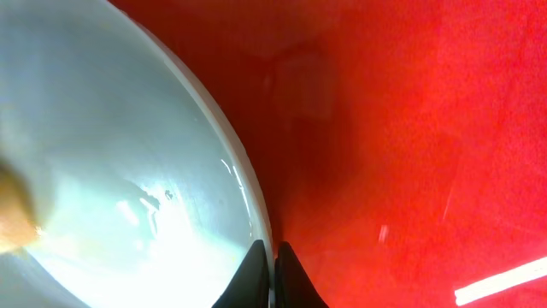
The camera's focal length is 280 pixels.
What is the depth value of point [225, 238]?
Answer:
115mm.
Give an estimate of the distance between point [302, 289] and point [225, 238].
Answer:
59mm.
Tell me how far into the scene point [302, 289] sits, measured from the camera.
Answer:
62mm.
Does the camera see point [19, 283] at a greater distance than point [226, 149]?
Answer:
Yes.
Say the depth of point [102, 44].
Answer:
104mm.
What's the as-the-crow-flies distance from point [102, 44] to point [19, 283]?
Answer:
138mm.
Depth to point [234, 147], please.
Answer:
104mm.
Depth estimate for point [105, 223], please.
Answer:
129mm.
